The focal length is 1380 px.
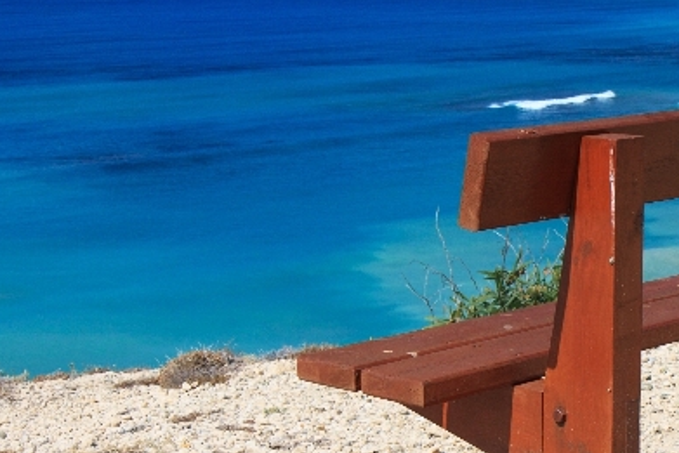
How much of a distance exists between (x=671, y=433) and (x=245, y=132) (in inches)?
1302

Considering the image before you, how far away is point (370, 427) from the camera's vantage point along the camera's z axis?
19.1 ft

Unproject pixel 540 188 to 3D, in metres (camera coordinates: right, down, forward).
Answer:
(0.47, -0.09, 3.17)

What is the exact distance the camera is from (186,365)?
7228 millimetres

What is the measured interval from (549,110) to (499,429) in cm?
3473

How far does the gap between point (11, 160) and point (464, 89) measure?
53.0 ft

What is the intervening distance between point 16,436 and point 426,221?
1957 centimetres

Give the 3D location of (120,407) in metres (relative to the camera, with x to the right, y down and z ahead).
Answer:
(-1.03, 0.86, 6.62)

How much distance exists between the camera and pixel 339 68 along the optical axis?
5462 cm

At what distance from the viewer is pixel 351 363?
347 centimetres

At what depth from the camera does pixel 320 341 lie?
1860 centimetres

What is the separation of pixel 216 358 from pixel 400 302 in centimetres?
1330

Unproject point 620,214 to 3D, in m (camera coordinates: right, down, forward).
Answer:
(0.65, -0.03, 3.14)

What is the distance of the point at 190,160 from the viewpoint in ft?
111

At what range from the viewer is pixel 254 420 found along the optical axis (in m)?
6.11

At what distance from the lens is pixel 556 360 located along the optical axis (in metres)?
3.35

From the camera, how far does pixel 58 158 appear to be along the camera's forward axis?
114ft

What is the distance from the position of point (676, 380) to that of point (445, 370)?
2.99 meters
